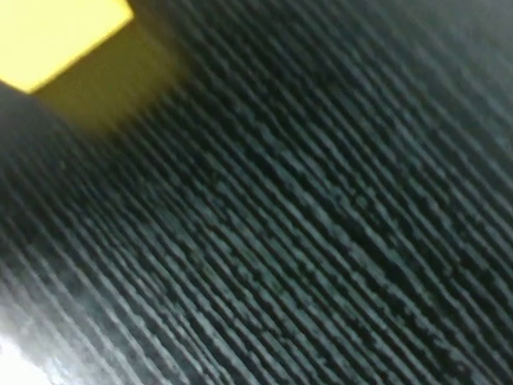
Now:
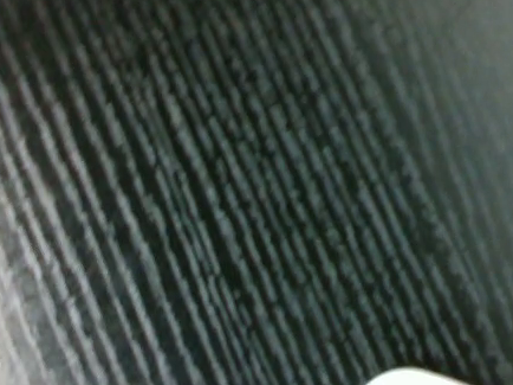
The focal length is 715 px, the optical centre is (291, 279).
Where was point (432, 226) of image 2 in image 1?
[451, 348]
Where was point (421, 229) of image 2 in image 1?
[442, 353]
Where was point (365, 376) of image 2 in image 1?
out of view
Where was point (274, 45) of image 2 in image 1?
[269, 241]
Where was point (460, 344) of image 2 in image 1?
out of view
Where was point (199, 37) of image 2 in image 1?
[208, 256]
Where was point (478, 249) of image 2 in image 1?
[499, 355]
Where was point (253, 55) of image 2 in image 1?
[254, 254]
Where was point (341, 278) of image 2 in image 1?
out of view
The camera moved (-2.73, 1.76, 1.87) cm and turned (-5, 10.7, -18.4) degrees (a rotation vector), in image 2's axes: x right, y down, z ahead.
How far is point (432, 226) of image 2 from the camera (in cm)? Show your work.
Match in image 1: (451, 348)
Lens distortion: small
Without the rotation = (451, 348) rotated by (5, -10.7, 18.4) degrees = (297, 310)
Parallax in x = 297 - 432 = -135 px
Pixels from centre = 297 - 291 = 6 px
Depth = (focal length * move right - pixels from centre * move ahead) / parallax = (715 * (-2.73) - 6 * 1.87) / (-135) = (-1951.95 - 11.22) / (-135) = -1963.17 / (-135) = 14.5 cm
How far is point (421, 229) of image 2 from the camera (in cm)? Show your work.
Match in image 1: (442, 353)
Lens distortion: small
Without the rotation = (442, 353) rotated by (5, -10.7, 18.4) degrees = (288, 312)
Parallax in x = 288 - 421 = -133 px
Pixels from centre = 288 - 291 = -3 px
Depth = (focal length * move right - pixels from centre * move ahead) / parallax = (715 * (-2.73) - (-3) * 1.87) / (-133) = (-1951.95 - (-5.61)) / (-133) = -1946.34 / (-133) = 14.6 cm
